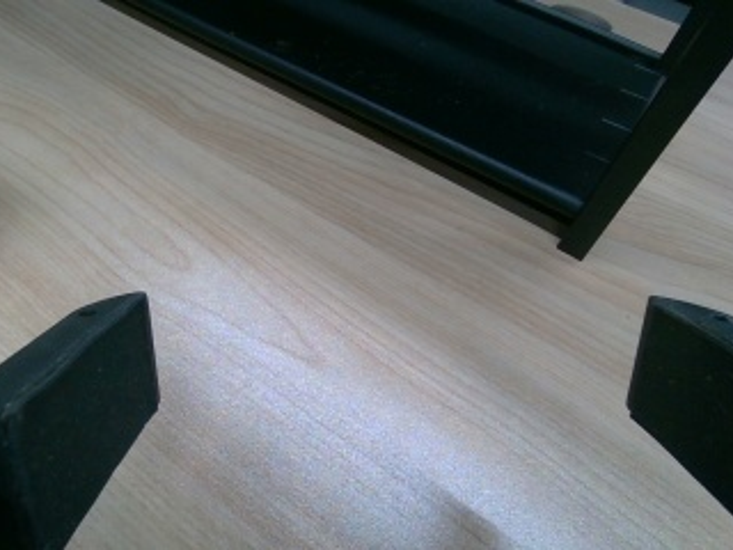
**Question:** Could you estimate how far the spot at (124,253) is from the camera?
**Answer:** Around 19.7 centimetres.

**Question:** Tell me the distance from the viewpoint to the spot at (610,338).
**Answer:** Around 21.7 centimetres.

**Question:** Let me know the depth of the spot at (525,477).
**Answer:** Around 16.7 centimetres.

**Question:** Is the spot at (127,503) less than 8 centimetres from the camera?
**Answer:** No.

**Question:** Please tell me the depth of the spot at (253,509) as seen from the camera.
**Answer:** Around 14.3 centimetres.

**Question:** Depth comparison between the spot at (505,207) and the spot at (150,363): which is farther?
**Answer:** The spot at (505,207).

